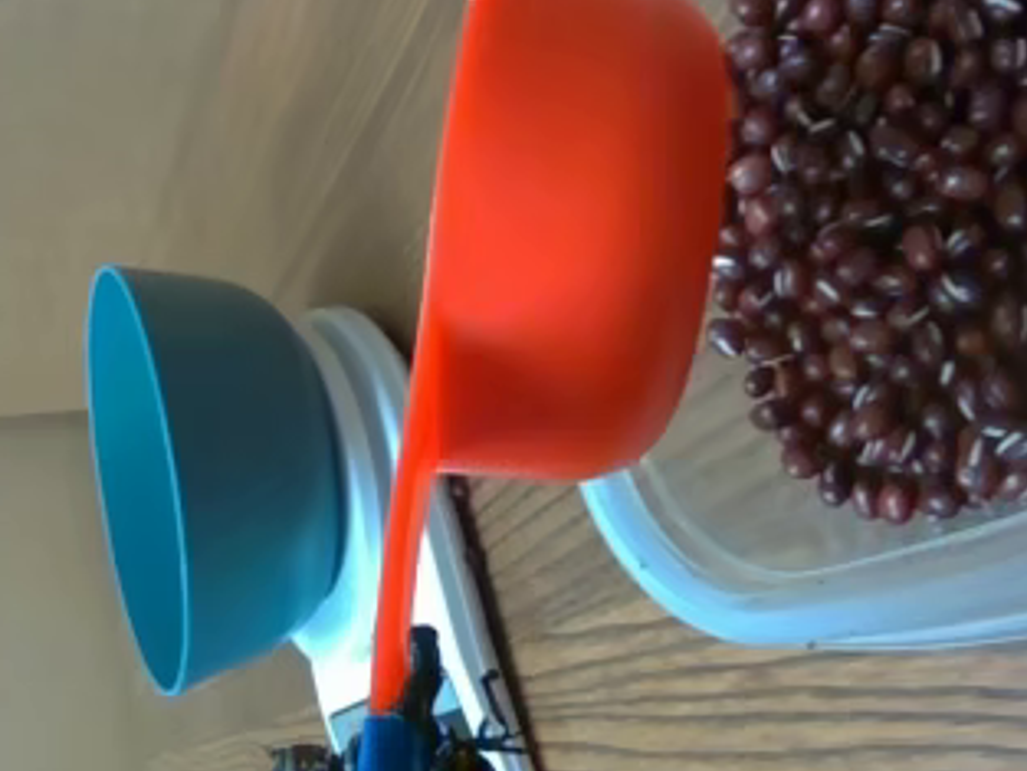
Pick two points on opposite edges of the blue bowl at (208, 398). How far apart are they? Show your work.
Actual size: about 13.8 cm
Edge pixels: (186, 277), (249, 659)
Size in pixels = sqrt((249 - 186)^2 + (659 - 277)^2) = 387 px
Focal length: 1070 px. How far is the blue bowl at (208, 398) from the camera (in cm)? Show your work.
Depth = focal length * actual size / size in pixels = 1070 * 13.8 / 387 = 38.2 cm
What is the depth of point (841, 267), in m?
0.178
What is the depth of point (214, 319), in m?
0.367
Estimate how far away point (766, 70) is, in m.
0.179
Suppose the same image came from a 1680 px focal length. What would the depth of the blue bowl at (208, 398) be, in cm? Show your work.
Depth = focal length * actual size / size in pixels = 1680 * 13.8 / 387 = 59.9 cm
